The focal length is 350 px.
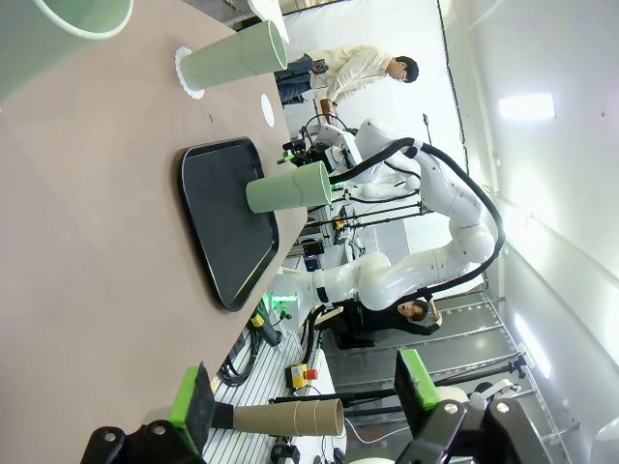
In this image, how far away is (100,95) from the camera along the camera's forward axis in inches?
12.37

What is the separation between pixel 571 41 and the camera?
168.3 cm

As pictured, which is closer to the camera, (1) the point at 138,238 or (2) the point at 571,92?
(1) the point at 138,238

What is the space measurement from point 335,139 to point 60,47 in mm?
721

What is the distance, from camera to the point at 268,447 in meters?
0.858

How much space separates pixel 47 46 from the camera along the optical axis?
0.107 metres

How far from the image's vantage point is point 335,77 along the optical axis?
2318 millimetres

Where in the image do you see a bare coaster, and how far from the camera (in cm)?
(268, 108), 94.4 cm

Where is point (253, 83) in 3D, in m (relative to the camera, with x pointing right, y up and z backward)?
(-0.140, 0.396, -0.840)

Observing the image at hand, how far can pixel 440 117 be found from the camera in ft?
11.258

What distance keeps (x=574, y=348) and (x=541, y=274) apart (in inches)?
32.96

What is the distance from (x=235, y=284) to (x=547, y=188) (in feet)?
10.083

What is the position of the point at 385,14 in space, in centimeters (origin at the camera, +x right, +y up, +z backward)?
(74.8, 215.6, -285.9)

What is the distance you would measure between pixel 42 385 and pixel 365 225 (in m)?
2.725

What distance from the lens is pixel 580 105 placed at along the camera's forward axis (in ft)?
6.030

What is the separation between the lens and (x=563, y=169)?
7.512ft

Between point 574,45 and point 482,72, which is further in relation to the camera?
point 482,72

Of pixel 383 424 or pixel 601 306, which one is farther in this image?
pixel 383 424
